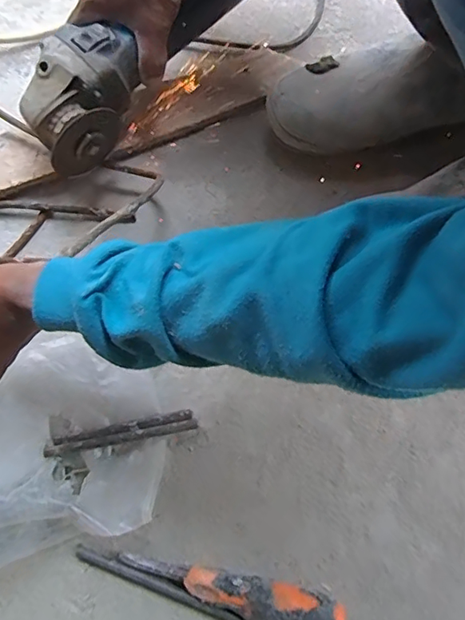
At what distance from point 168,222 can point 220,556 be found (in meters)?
0.28

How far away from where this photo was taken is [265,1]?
55.1cm

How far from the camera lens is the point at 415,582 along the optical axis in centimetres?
39.3

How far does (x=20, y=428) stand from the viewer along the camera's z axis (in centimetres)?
42.8

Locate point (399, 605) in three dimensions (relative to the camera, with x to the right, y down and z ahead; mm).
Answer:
(123, 216, 390)

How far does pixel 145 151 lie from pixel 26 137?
0.362 ft

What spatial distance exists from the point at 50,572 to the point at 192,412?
154mm

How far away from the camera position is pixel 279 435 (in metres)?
0.43

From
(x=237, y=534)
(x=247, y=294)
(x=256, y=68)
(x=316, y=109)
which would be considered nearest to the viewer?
(x=247, y=294)

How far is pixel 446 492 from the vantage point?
416mm

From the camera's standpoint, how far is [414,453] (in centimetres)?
42.6

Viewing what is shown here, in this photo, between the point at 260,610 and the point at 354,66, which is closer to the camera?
the point at 260,610

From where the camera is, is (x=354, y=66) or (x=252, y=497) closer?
(x=252, y=497)

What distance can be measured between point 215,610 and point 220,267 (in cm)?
26.5

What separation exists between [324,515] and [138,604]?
0.15m

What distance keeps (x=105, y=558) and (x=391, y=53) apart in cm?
49.8

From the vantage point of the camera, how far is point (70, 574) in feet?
1.34

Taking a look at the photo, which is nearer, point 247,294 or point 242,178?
point 247,294

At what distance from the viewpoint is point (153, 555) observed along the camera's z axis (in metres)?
0.40

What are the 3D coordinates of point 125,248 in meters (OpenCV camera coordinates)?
(-0.067, -0.039, 0.323)

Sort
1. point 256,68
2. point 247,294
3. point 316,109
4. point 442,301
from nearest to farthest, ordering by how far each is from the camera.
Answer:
point 442,301
point 247,294
point 316,109
point 256,68

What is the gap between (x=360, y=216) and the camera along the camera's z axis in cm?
26.4

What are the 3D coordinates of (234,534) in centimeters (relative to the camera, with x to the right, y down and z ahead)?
(0.2, 17.1, 40.7)
